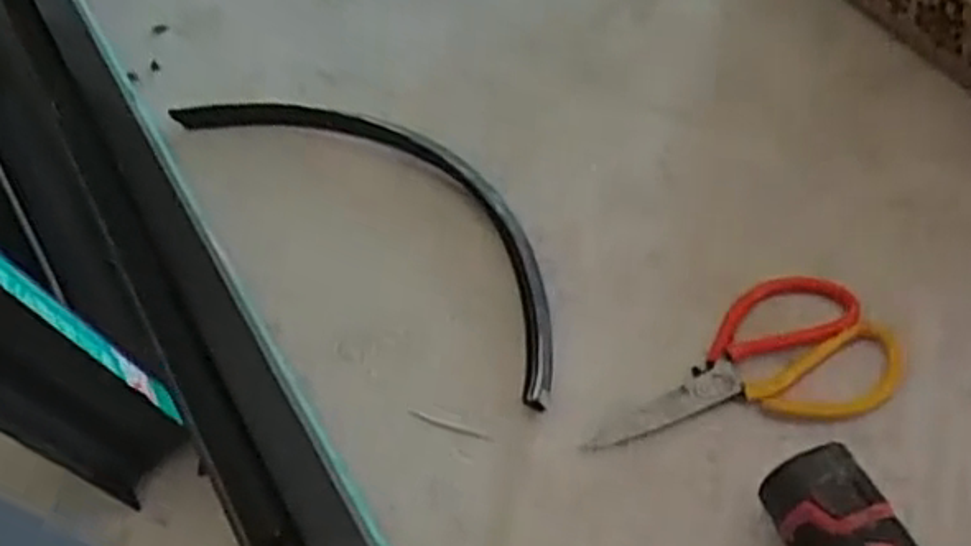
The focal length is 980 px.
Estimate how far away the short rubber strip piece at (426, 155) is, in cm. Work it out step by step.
Edge pixels: (172, 109), (546, 408)
Physical span ~ 33.5 cm
Apparent span = sqrt((546 - 172)**2 + (408 - 109)**2) = 479 px
Distance from the camera = focal length * physical span / apparent span = 980 * 33.5 / 479 = 68.5 cm
